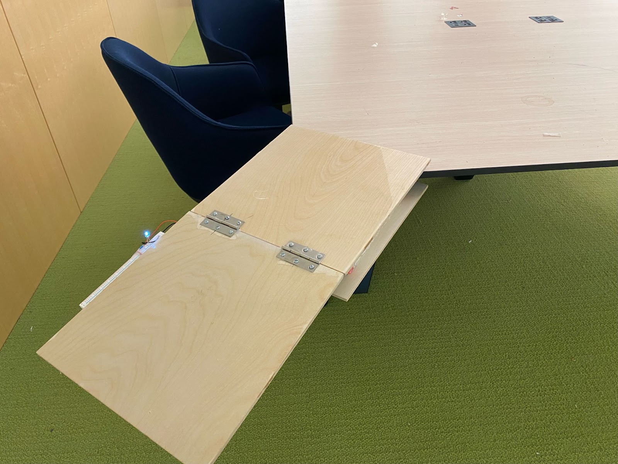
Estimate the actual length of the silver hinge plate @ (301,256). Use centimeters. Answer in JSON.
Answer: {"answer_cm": 6.8}
